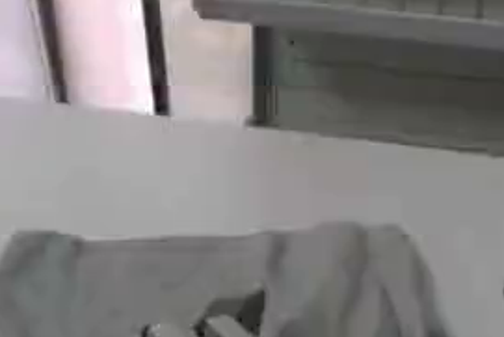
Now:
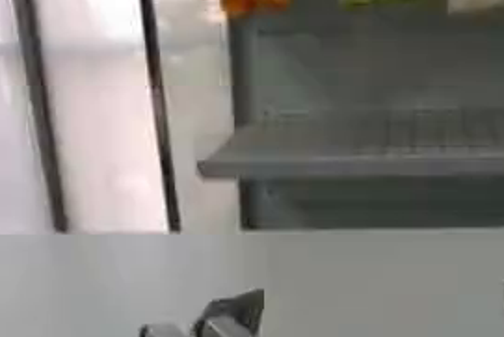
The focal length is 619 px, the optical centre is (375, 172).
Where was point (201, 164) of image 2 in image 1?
[202, 0]
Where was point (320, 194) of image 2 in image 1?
[351, 53]
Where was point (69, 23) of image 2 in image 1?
out of view
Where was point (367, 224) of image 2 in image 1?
[403, 96]
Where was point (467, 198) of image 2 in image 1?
out of view
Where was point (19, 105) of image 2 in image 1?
out of view
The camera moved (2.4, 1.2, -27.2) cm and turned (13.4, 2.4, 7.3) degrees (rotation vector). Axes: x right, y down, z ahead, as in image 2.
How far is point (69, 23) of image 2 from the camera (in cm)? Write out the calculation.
Same point in image 1: out of view, so can't triangulate
Depth by eye: about 178.9 cm
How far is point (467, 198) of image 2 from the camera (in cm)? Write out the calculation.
Same point in image 1: out of view, so can't triangulate
Depth by eye: about 152.8 cm
